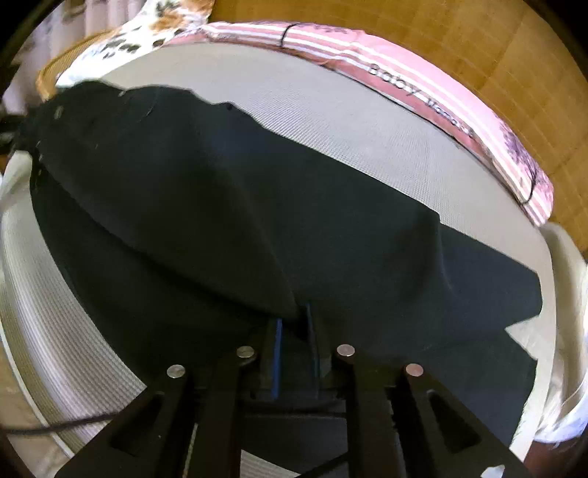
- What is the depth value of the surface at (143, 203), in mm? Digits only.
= 128
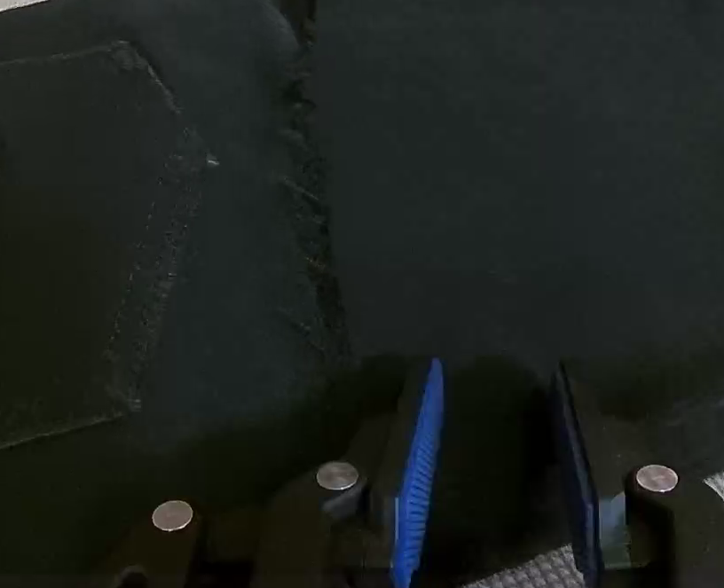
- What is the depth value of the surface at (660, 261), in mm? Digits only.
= 143
